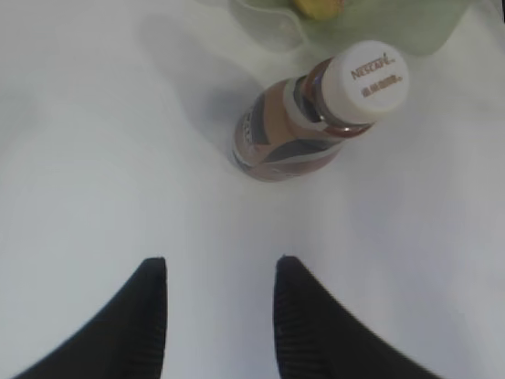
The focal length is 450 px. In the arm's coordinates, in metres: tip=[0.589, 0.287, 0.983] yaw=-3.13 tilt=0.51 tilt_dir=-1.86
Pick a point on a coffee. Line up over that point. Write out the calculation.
Coffee: pixel (304, 127)
Going straight down, the gripper lands at: (169, 246)
Error right in the image ≈ 0.057 m
Error up in the image ≈ 0.065 m
Image right, in the arm's axes = (cos(yaw), sin(yaw)) = (cos(-3.13), sin(-3.13)) = (-1.000, -0.012)
Image up, in the arm's axes = (-sin(yaw), cos(yaw)) = (0.012, -1.000)
Move = error right * image right + error up * image up = 0.057 * (-1.000, -0.012) + 0.065 * (0.012, -1.000) = (-0.056, -0.066) m
Target = tip + move = (0.589, 0.287) + (-0.056, -0.066) = (0.533, 0.221) m
Distance to move = sqrt((-0.056)^2 + (-0.066)^2) = 0.087 m
Lined up to begin with (within 0.02 m)? 0.087 >= 0.02, so no
